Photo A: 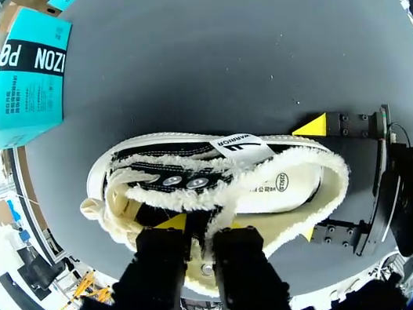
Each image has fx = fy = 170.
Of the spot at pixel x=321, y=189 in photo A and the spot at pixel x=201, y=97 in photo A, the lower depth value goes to the spot at pixel x=321, y=189 in photo A.
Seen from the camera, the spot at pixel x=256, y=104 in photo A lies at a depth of 146mm.
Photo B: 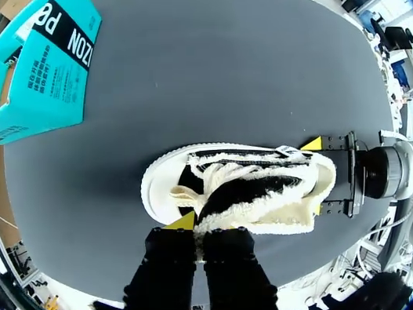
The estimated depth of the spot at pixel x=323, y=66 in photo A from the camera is 122mm.
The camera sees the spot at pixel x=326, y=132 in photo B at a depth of 235mm.
